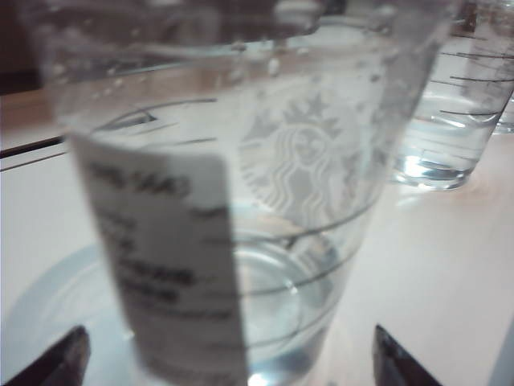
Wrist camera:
(1) Distance and direction, both horizontal and vertical, from the gripper's aim to the cup seen at column 470, row 88? Report lengths in millimetres. Tell me briefly.
Solution: The move is 131 millimetres right and 28 millimetres up.
(2) Along the gripper's forward direction, how far do the fingertips have left to the cup seen at column 470, row 88? Report lengths in millimetres. Tell me briefly.
Solution: Something like 159 millimetres.
